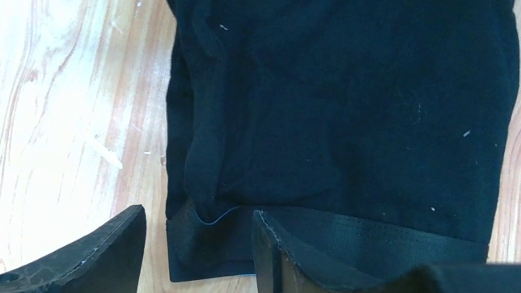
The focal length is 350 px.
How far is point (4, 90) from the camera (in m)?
0.169
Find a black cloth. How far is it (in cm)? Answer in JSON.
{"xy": [342, 89], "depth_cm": 17.8}
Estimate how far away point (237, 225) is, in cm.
17.5
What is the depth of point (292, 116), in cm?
17.6
